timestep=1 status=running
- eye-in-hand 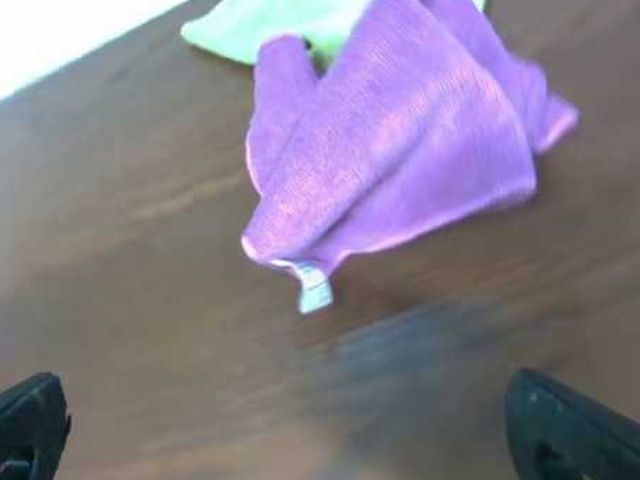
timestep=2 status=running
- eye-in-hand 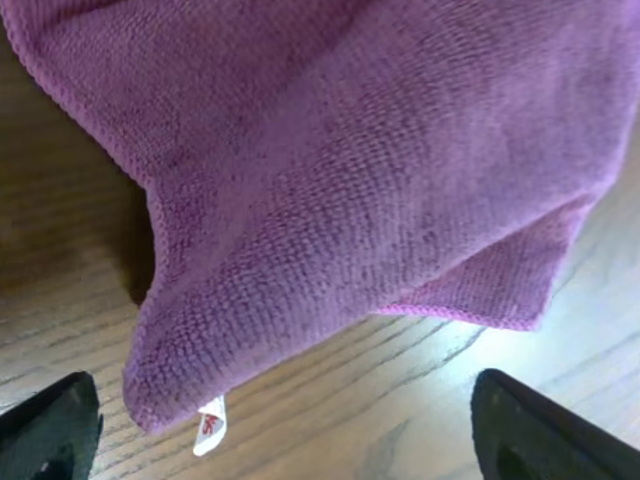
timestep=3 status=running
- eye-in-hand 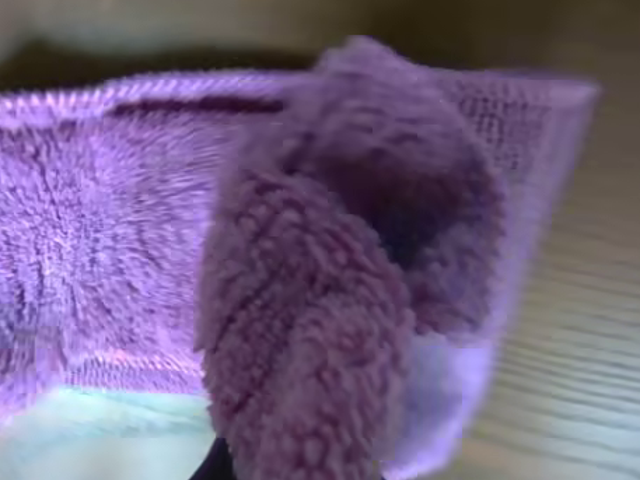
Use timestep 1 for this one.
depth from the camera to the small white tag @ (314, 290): 0.234 meters
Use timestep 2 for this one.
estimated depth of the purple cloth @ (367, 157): 0.092 meters
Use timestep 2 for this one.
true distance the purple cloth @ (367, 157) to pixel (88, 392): 0.074 meters
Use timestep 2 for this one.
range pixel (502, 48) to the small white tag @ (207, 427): 0.138 meters
